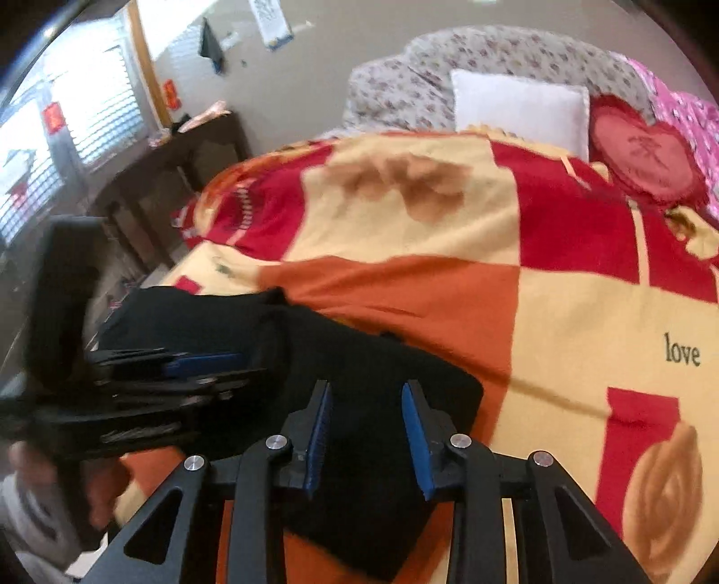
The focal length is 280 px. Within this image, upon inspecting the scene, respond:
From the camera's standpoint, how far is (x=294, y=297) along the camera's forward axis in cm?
25.4

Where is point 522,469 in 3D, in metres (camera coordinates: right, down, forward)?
(0.049, 0.046, 0.065)

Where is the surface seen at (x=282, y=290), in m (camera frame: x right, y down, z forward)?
(-0.068, -0.025, 0.233)

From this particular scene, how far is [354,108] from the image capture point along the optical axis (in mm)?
784

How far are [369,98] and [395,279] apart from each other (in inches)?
33.35

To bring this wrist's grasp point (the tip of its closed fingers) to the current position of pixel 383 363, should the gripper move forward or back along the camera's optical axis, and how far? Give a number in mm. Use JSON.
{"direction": "forward", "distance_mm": 32}

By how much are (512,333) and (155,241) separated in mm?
1587

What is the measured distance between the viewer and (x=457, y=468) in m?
0.069

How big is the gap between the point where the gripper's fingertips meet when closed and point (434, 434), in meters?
0.053

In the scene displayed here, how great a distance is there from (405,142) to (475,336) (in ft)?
1.127

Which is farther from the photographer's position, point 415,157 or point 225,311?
point 415,157

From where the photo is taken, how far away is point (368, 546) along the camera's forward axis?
104mm

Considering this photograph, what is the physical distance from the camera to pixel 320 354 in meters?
0.175

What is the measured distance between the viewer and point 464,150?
331 millimetres

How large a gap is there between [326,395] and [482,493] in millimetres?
70

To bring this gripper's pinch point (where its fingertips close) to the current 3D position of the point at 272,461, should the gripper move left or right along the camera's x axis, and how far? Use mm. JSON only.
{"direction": "left", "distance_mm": 26}

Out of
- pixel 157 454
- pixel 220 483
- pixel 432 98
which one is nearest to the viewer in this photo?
pixel 220 483

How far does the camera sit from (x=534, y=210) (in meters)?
0.202

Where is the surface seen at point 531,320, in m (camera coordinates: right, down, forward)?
(0.129, 0.001, 0.182)

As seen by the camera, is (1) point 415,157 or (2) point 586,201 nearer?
(2) point 586,201

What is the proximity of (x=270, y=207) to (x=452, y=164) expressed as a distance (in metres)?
0.254

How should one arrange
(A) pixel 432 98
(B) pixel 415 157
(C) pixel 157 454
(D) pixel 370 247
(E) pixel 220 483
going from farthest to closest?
(A) pixel 432 98, (B) pixel 415 157, (D) pixel 370 247, (C) pixel 157 454, (E) pixel 220 483

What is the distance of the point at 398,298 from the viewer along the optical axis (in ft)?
0.735

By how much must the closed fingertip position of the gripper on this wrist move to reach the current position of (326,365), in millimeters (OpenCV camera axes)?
(-22, -8, 40)

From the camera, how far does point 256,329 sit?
19.7cm

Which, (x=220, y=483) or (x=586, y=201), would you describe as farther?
(x=586, y=201)

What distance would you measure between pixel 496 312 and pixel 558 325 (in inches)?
2.07
